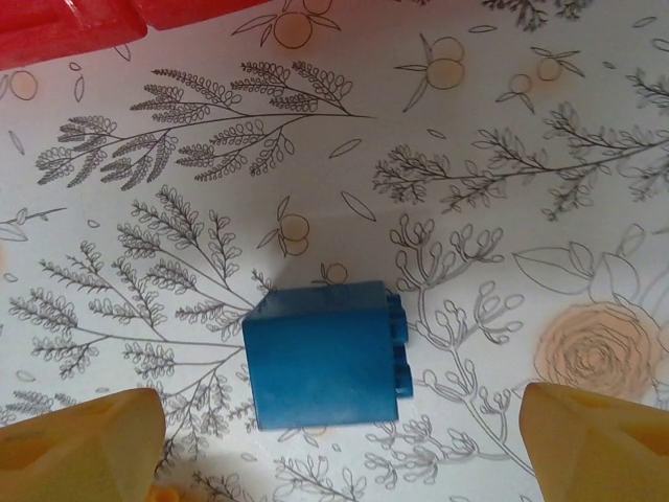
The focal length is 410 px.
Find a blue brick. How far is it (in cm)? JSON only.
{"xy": [326, 356], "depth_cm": 10.6}
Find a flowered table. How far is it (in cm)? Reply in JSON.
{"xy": [502, 157], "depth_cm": 12.5}
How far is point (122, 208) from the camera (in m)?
0.136
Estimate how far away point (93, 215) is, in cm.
13.7
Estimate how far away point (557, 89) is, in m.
0.121
